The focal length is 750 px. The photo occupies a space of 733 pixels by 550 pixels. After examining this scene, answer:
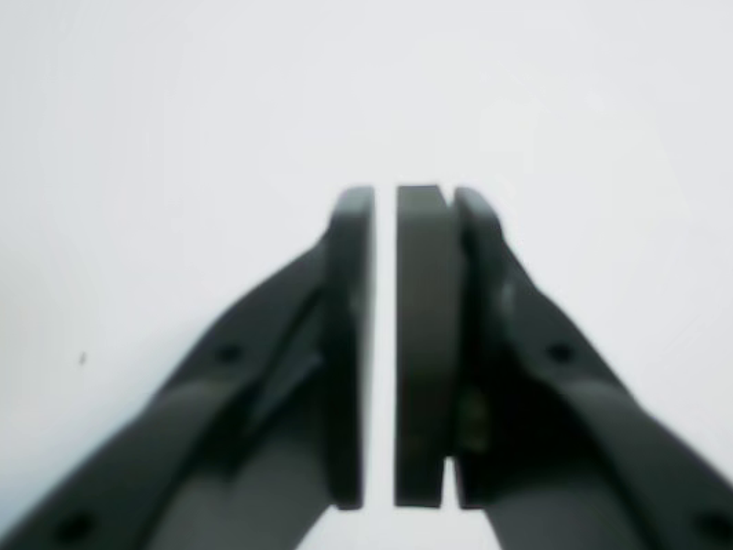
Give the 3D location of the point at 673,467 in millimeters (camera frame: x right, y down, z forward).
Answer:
(28, 18, 66)

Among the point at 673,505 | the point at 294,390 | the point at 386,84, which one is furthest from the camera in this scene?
the point at 386,84

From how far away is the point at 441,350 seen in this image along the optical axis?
9.2 centimetres

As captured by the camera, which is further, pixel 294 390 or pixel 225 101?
pixel 225 101

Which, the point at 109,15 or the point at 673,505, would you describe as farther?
the point at 109,15

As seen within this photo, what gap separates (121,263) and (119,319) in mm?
14

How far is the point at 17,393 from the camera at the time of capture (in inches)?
7.95

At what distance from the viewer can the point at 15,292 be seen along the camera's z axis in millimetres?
203

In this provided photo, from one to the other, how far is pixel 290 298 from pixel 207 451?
0.088 feet

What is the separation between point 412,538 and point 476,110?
0.097 metres

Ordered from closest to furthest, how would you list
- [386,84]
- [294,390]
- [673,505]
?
[673,505] → [294,390] → [386,84]

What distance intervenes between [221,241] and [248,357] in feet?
0.346

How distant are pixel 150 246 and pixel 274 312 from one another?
0.109 m

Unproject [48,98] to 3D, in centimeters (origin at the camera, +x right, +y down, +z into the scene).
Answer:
(-8.3, -4.6, 20.1)

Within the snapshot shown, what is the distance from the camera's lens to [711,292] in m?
0.151

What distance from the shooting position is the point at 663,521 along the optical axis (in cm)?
6.0

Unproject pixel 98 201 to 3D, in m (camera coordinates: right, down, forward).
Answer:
(-0.068, -0.019, 0.196)

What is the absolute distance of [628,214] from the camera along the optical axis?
0.156 meters

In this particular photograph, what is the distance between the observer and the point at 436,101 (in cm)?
16.9

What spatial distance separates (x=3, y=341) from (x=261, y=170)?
85mm

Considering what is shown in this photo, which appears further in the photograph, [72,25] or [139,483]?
[72,25]

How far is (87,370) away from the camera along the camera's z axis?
0.196m

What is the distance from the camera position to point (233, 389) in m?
0.079
